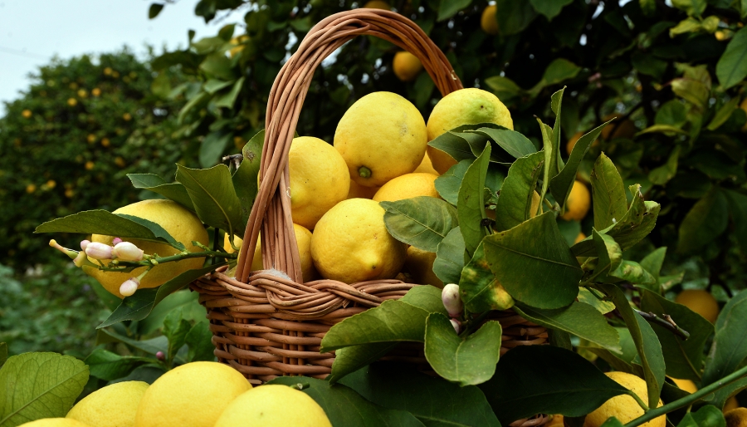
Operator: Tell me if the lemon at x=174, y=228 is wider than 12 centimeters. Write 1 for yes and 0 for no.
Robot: 0
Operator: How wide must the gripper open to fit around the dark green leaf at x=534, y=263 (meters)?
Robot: 0.056 meters
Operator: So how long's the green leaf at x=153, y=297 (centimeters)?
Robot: 9.9 centimeters
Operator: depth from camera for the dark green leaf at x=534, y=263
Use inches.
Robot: 16.1 inches
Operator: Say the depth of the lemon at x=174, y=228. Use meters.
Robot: 0.518 meters
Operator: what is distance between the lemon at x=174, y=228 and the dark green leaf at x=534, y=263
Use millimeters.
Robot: 260 millimeters
